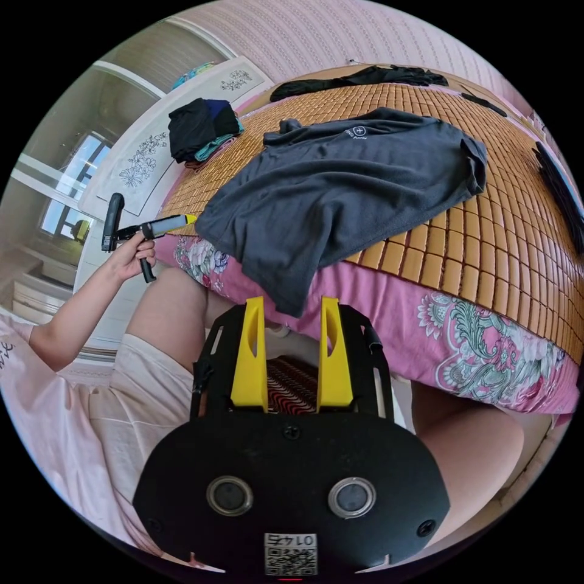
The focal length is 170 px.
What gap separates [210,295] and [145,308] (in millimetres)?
158

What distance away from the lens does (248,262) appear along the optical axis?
23.9 cm

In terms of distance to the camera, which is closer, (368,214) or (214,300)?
(368,214)

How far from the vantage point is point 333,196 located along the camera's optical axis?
0.200m

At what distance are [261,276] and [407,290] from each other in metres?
0.178

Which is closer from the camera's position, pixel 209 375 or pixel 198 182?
pixel 209 375

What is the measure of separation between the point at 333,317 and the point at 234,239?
235 millimetres

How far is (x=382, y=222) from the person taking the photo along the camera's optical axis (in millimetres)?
168

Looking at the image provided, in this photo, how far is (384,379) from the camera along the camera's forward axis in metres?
0.063

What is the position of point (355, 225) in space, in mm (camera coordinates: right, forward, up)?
(77, 181, 84)

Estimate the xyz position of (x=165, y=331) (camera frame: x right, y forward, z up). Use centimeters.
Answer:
(-22.9, 26.5, -6.2)

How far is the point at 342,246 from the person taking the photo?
18.2cm

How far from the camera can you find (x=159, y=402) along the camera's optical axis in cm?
17.1

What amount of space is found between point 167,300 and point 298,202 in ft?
1.040

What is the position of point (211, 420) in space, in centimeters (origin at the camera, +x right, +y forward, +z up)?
(-2.6, 4.5, -4.1)

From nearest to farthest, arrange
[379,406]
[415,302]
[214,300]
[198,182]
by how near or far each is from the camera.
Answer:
[379,406], [415,302], [214,300], [198,182]

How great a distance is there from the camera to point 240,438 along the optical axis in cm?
4.1

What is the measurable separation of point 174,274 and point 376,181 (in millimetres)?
450

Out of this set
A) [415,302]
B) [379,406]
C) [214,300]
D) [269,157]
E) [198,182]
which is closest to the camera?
[379,406]

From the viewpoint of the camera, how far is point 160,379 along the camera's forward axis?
0.649 ft

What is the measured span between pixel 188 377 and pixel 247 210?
29.3cm

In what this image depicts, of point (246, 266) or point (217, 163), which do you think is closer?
point (246, 266)

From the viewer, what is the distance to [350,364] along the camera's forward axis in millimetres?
70
